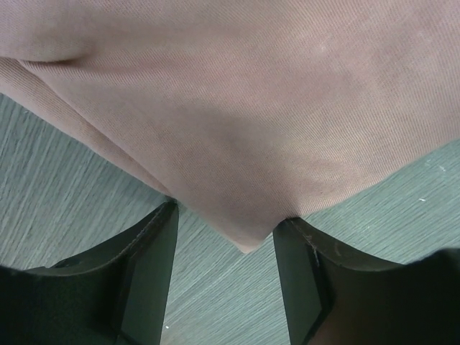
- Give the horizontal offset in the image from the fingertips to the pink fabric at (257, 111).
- Right: 0.014m.
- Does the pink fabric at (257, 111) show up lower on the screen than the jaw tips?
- No.
